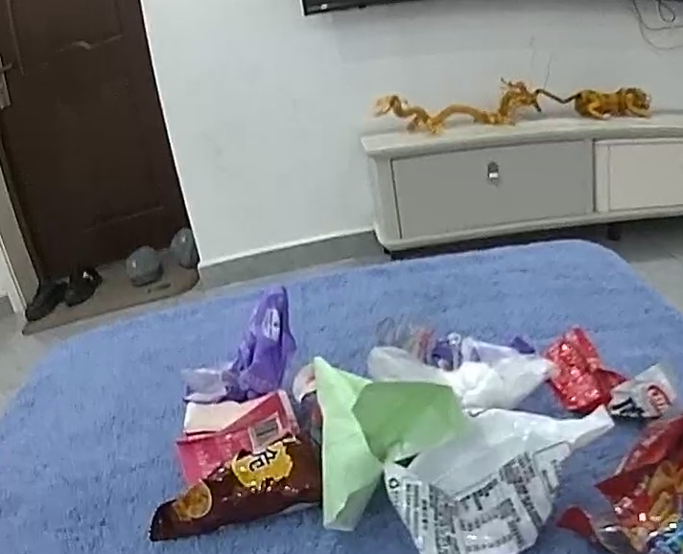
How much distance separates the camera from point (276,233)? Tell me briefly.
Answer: Close to 1.96 m.
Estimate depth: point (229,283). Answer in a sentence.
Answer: I'd estimate 2.01 m.
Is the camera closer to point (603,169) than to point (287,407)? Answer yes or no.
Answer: no
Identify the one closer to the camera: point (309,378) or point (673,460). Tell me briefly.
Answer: Point (673,460), I think.
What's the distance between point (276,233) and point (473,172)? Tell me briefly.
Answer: Straight line: 0.70 m.
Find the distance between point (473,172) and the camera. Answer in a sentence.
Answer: Its depth is about 1.59 m.
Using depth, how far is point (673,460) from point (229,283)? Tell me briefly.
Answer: 1.88 m or so.
